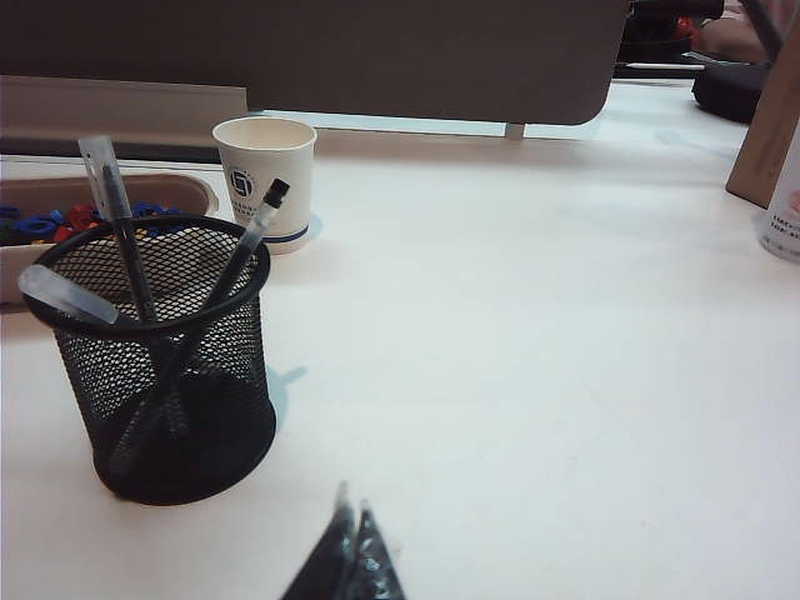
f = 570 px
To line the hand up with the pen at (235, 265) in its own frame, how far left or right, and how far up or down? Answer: 66mm to the left, then 31mm down
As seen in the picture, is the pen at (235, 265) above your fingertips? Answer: yes
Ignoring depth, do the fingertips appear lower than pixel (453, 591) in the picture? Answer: no
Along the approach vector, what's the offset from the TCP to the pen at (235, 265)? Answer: 146mm
